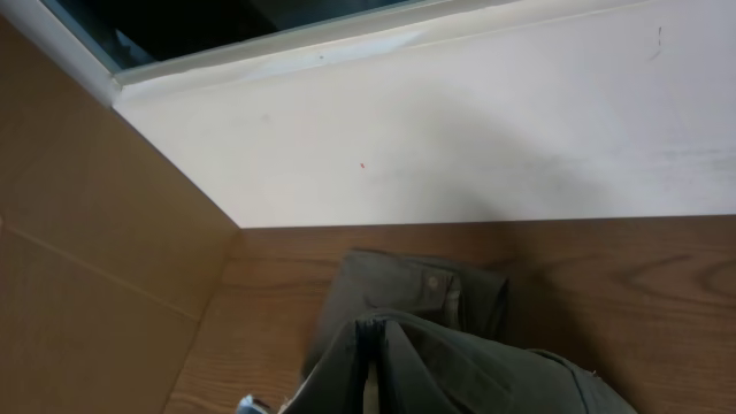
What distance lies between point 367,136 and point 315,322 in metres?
0.329

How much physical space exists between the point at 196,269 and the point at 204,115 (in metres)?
0.318

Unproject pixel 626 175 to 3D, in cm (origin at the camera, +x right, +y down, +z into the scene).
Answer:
(35.4, -4.5, 51.3)

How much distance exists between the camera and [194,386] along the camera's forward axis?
0.642m

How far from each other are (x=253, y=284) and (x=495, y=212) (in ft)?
1.564

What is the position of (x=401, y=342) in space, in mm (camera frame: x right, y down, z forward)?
(6, 28, 78)

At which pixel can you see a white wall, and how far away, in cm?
[461, 127], 50.0 cm

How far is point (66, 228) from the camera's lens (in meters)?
0.523

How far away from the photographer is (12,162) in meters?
0.470

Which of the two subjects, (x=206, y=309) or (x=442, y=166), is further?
(x=206, y=309)

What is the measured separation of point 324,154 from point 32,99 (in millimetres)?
397

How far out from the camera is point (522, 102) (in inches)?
17.74

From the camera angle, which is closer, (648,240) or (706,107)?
(706,107)

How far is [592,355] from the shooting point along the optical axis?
19.30 inches

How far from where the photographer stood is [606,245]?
1.868ft

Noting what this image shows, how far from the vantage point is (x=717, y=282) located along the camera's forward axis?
49.6cm

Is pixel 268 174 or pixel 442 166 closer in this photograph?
pixel 442 166

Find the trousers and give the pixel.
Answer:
(461, 357)

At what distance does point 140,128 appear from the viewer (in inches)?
24.40
